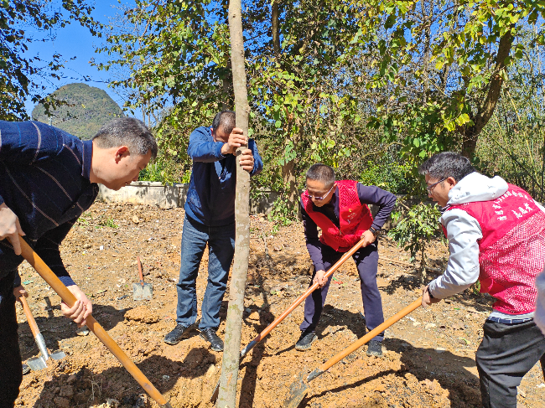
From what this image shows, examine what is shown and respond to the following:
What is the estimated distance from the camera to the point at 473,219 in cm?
195

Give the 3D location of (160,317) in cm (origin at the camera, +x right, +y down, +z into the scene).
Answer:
(-114, 116, 368)

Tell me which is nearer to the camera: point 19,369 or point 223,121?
point 19,369

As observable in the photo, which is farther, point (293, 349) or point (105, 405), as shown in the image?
point (293, 349)

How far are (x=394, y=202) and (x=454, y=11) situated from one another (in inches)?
103

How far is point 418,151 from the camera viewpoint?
4297 millimetres

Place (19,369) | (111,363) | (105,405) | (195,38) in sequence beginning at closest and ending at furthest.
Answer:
(19,369) → (105,405) → (111,363) → (195,38)

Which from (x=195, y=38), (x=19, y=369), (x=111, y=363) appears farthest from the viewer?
(x=195, y=38)

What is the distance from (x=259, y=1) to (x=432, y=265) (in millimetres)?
5826

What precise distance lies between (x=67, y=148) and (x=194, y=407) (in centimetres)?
209

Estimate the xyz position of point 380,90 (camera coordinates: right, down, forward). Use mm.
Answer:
(2064, -2185, 6945)

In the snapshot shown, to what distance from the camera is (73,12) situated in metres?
6.29

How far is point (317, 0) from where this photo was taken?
6.66 metres

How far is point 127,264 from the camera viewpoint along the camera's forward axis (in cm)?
518

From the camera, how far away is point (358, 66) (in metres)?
6.92

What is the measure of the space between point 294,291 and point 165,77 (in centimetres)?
372

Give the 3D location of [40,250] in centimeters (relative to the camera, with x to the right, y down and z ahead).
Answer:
(-130, 26, 203)

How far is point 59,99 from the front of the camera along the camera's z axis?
20.5 feet

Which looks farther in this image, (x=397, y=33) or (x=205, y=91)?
(x=205, y=91)

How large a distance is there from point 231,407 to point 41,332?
2.20 m

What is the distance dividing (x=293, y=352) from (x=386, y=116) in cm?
288

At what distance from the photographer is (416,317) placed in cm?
403

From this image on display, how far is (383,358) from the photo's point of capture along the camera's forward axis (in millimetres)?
3188
